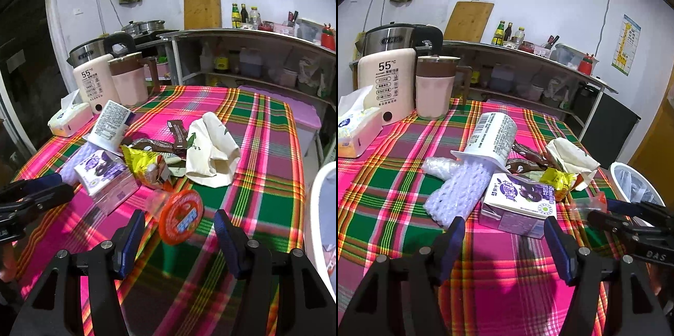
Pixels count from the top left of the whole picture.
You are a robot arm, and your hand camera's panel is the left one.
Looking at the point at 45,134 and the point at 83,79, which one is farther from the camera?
the point at 45,134

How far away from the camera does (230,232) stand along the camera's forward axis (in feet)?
0.275

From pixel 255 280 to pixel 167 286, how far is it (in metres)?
0.084

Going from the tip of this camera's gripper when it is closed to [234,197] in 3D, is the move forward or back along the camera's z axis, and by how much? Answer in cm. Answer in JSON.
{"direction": "forward", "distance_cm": 2.3}

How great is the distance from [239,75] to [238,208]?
1086mm

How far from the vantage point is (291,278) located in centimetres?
4.2

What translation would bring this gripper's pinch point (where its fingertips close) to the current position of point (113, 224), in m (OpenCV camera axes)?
(-0.068, 0.018, 0.028)

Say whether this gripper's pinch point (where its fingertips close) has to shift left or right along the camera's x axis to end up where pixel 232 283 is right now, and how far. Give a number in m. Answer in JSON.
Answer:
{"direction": "right", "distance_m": 0.040}

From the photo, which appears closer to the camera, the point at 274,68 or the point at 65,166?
the point at 65,166

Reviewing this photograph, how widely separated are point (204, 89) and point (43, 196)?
39.6cm

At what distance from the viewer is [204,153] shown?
174 millimetres

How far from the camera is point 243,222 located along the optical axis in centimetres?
12.9

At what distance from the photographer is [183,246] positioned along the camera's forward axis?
0.127m

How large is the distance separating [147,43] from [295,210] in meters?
1.095

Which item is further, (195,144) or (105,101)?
(105,101)

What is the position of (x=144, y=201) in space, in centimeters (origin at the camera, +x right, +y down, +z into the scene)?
(-2.6, 3.6, 16.9)

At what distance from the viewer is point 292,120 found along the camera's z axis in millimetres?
231

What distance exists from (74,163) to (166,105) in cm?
23.2

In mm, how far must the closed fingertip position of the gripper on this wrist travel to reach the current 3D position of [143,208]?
51

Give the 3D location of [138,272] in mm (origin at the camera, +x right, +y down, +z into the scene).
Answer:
(-27, 90, 115)

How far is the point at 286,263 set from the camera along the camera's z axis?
54 mm

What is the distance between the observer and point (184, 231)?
124 millimetres

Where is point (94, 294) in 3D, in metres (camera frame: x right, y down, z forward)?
(-0.030, 0.049, 0.042)

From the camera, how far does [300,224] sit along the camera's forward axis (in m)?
0.107

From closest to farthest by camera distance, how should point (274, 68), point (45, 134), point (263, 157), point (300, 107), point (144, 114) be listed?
point (263, 157), point (144, 114), point (300, 107), point (274, 68), point (45, 134)

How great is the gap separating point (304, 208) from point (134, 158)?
18.7 centimetres

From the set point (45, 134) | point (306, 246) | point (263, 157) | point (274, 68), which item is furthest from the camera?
point (45, 134)
